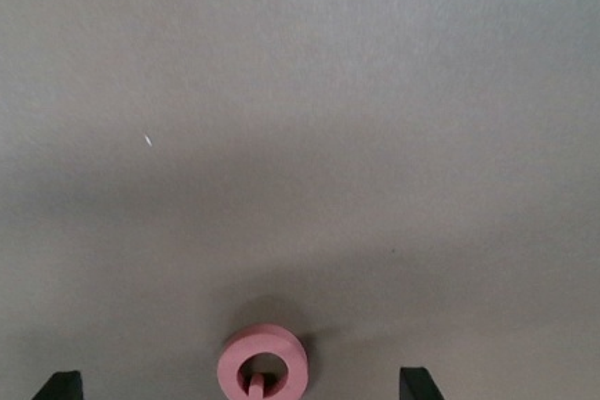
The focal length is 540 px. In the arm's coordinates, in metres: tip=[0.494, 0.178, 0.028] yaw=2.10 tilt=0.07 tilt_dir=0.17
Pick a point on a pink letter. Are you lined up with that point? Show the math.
Pink letter: at (263, 370)
Where the gripper would land: (247, 338)
Offset right in the image: about 0.005 m
Offset up in the image: about -0.017 m
Image right, in the arm's axes = (cos(yaw), sin(yaw)) = (cos(2.10), sin(2.10)) = (-0.505, 0.863)
Image up, in the arm's axes = (-sin(yaw), cos(yaw)) = (-0.863, -0.505)
Move = offset right * image right + offset up * image up = 0.005 * (-0.505, 0.863) + (-0.017) * (-0.863, -0.505) = (0.012, 0.013) m
Target = tip + move = (0.494, 0.178) + (0.012, 0.013) = (0.506, 0.191) m
Length of the move = sqrt(0.012^2 + 0.013^2) = 0.018 m
Lined up (within 0.02 m)? 0.018 < 0.02, so yes
